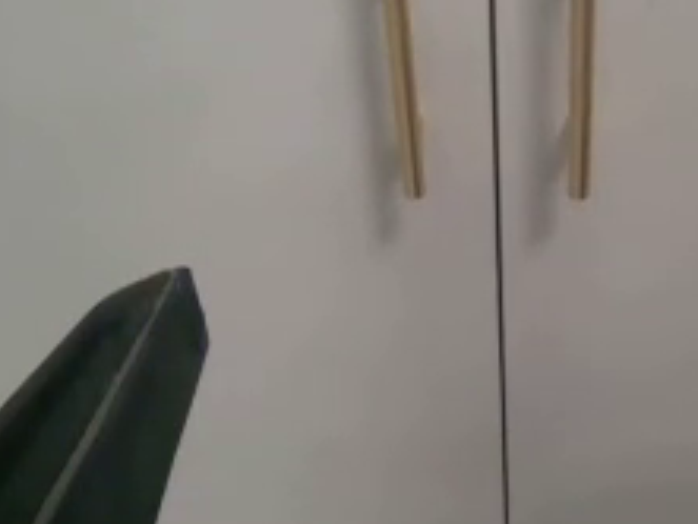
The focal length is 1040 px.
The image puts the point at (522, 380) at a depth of 56.9cm.
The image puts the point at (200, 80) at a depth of 48.0cm.
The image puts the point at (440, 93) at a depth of 46.7cm.
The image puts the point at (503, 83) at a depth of 46.1cm.
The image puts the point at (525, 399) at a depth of 57.7cm.
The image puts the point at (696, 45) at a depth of 43.9cm.
